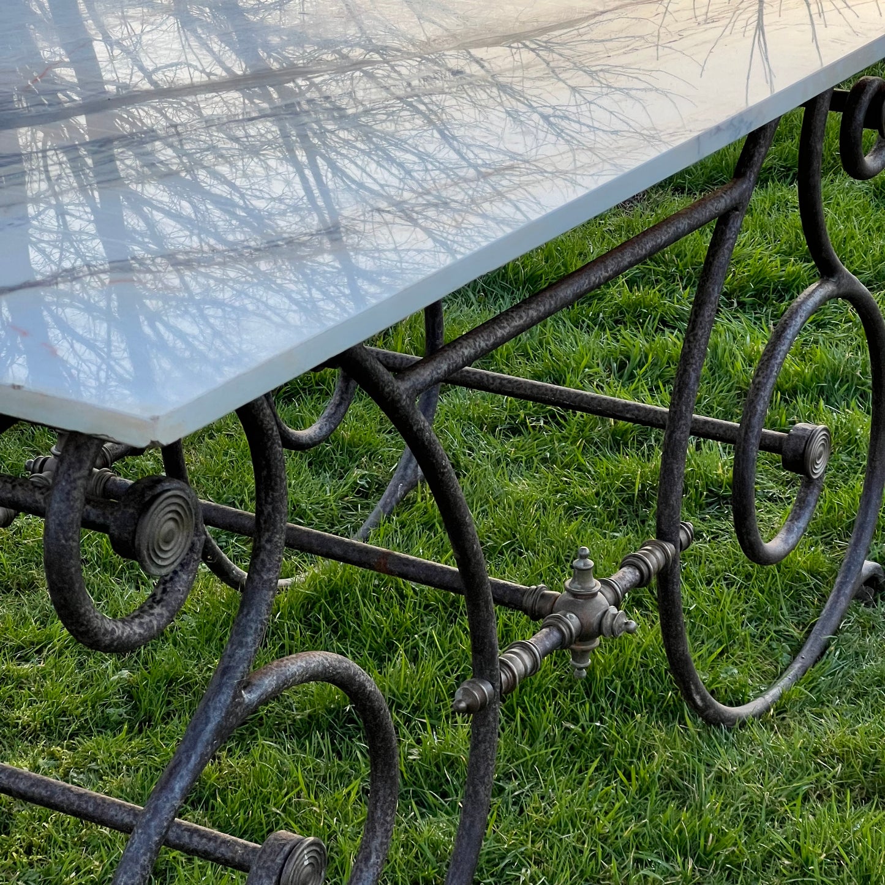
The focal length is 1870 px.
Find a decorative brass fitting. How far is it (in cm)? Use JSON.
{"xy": [590, 612], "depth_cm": 206.8}
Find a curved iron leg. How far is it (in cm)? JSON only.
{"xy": [683, 413], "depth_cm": 211.9}
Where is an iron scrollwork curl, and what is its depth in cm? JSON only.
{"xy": [144, 548], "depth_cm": 148.2}
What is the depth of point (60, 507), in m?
1.43
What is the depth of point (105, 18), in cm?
218.6
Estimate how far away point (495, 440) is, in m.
3.06
